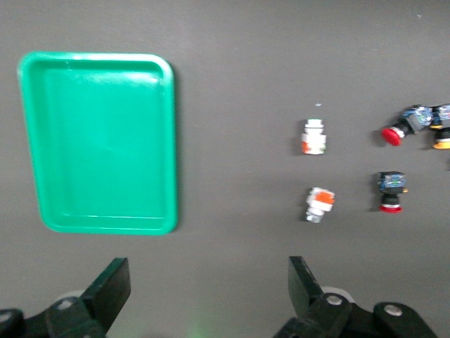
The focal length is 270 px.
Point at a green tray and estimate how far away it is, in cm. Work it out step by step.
Position in the image: (100, 112)
Endpoints: (95, 53), (99, 233)
Apparent span = √((99 - 95)² + (233 - 53)²) = 180 px
True span ≈ 33.2 cm
Distance from the camera = focal length × true span / apparent span = 270 × 33.2 / 180 = 49.8 cm
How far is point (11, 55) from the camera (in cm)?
48.3
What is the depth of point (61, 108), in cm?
50.2
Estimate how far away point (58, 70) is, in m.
0.485
